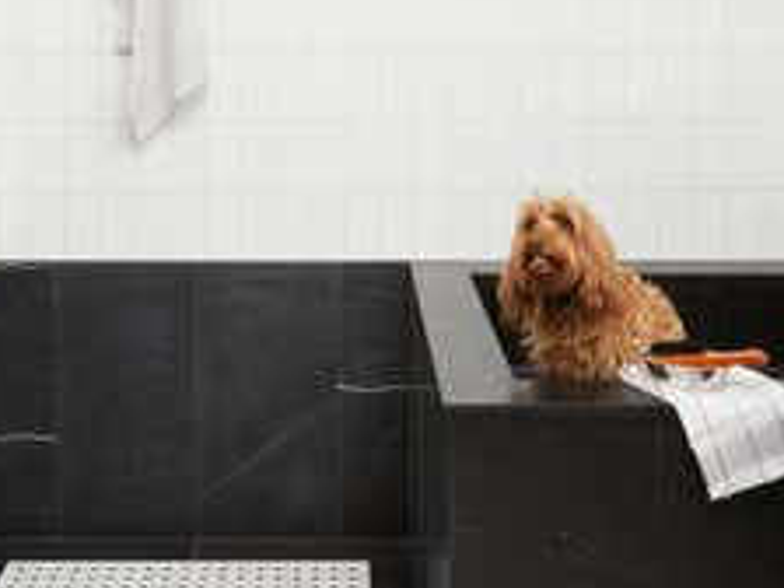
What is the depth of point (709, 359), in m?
3.309
